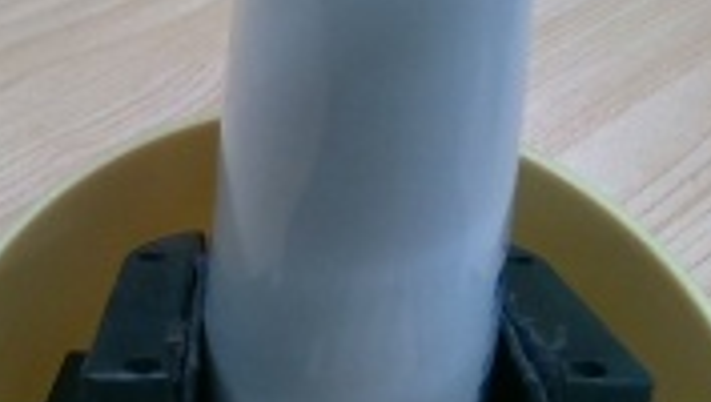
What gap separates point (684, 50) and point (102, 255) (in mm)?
223

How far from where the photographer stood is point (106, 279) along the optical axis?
93 millimetres

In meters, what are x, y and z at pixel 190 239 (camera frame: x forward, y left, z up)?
(0.096, 0.019, -0.004)

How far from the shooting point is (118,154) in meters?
0.09

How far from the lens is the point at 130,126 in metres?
0.23

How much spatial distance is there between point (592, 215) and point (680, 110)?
180mm

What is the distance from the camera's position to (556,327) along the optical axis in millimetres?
83

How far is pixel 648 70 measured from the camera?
0.27 m

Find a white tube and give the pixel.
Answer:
[383, 138]

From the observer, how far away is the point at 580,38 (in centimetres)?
27.0

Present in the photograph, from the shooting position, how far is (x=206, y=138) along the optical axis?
3.57 inches

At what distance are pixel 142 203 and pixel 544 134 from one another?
0.17m

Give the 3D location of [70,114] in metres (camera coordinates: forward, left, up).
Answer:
(0.233, 0.078, 0.024)

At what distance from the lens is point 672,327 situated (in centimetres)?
8.7

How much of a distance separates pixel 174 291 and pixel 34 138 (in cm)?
15.9
